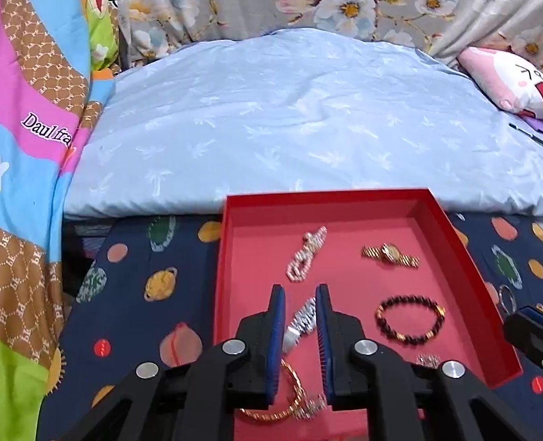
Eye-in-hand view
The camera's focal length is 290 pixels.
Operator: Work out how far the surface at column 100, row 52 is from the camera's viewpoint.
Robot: approximately 60.8 centimetres
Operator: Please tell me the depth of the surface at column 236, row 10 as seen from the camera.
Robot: approximately 78.7 centimetres
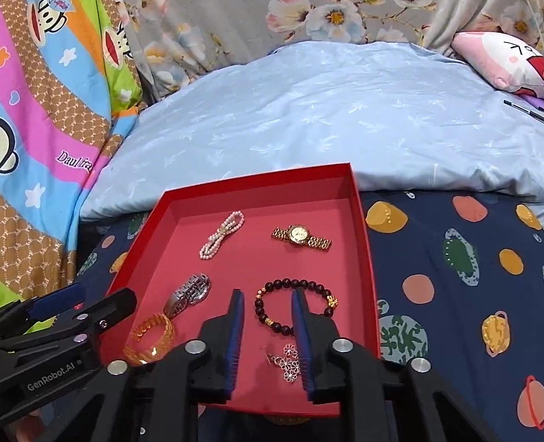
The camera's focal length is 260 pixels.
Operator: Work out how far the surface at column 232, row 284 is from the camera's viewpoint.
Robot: approximately 24.9 centimetres
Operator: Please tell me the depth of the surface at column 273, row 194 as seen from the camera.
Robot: approximately 30.7 centimetres
